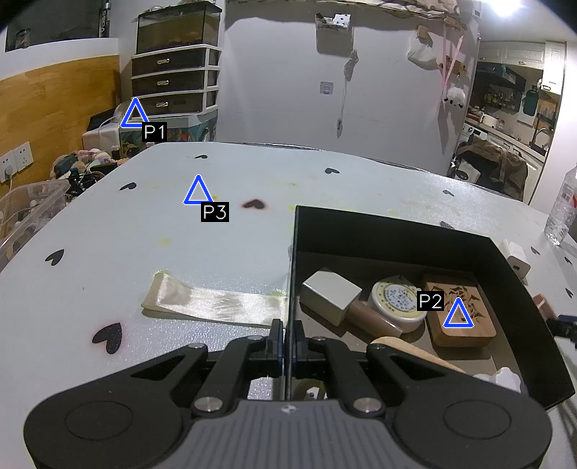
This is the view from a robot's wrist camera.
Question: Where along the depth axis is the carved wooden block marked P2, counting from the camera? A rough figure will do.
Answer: 20 cm.

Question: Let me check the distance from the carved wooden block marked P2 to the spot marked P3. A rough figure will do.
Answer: 36 cm.

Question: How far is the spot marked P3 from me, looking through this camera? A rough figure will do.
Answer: 37 cm.

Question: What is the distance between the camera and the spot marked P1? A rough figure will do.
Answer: 84 cm.

